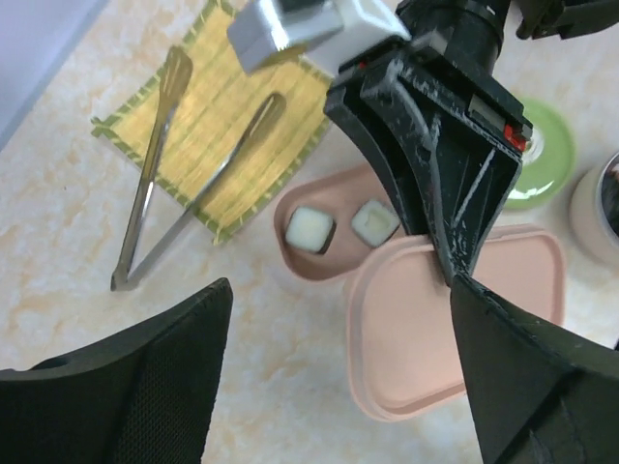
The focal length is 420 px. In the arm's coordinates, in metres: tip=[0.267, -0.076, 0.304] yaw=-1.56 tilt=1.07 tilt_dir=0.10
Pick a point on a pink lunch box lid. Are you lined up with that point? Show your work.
Pink lunch box lid: at (428, 338)
Going straight down, the gripper lands at: (362, 293)
Gap right in the picture ≈ 0.032 m
Gap up in the picture ≈ -0.022 m
Picture right, in the arm's axes = (cos(yaw), sin(yaw)) = (cos(-1.56), sin(-1.56)) = (0.011, -1.000)
Picture up, in the arm's axes = (-sin(yaw), cos(yaw)) = (1.000, 0.011)
Move = gap right · picture right + gap up · picture up = 0.032 · (0.011, -1.000) + (-0.022) · (1.000, 0.011) = (-0.022, -0.032) m
New position = tip + move = (0.267, -0.076) + (-0.022, -0.032) = (0.245, -0.108) m
Distance to move = √((-0.022)² + (-0.032)²) = 0.039 m
Lined up (within 0.02 m)? 0.039 ≥ 0.02, so no
